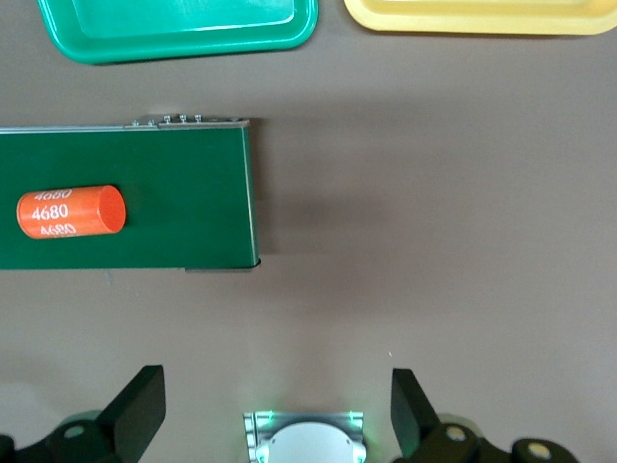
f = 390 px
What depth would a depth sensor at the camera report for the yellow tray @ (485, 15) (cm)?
From the viewpoint of this photo, the yellow tray @ (485, 15) is 35.1 cm away.

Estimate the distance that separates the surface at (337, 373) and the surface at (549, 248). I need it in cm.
The direct distance between the surface at (337, 373) and the surface at (549, 248) works out to 33.9 cm.

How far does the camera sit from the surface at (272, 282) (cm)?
The range from the camera to the surface at (272, 282) is 51.1 cm.

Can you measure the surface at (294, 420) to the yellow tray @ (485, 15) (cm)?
The 3D distance between the surface at (294, 420) and the yellow tray @ (485, 15) comes to 61.1 cm.

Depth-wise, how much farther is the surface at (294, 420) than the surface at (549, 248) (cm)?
Behind the surface at (549, 248), at a greater camera distance, sits the surface at (294, 420), by 15.3 cm.

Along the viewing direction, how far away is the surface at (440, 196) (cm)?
The camera's distance to the surface at (440, 196) comes out to 45.2 cm.

